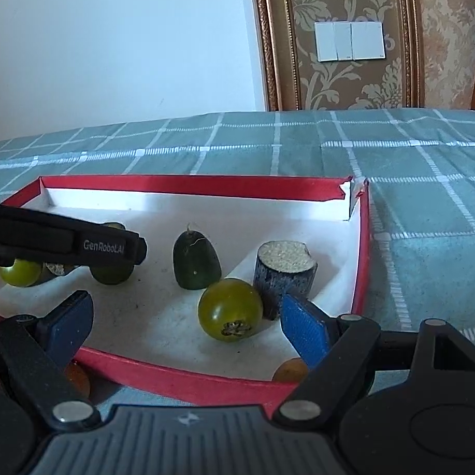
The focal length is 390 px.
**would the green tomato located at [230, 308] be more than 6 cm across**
No

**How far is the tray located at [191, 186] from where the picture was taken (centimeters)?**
33.0 cm

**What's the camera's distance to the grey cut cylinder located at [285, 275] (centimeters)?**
19.8 cm

